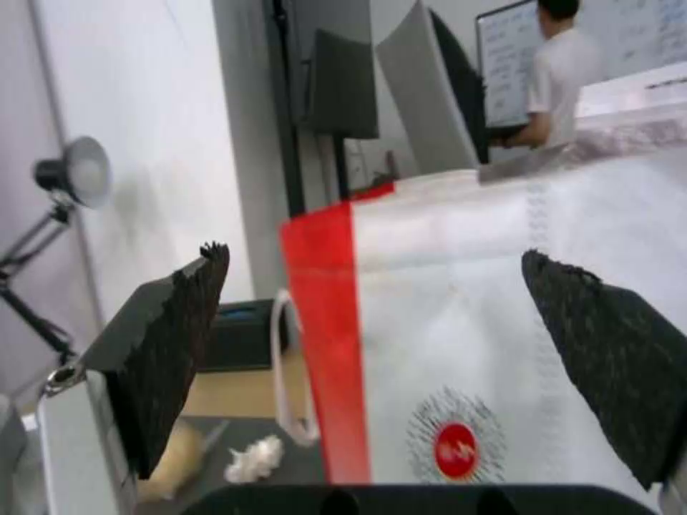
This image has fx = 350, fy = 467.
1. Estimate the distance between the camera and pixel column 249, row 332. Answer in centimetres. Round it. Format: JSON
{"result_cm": 78}
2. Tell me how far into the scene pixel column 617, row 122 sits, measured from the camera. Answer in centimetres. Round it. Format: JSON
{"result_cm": 31}
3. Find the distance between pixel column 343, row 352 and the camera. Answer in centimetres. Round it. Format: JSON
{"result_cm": 19}
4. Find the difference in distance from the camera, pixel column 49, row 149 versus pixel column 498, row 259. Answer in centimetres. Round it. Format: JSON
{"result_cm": 84}
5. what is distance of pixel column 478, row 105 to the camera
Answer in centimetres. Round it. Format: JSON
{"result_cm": 170}
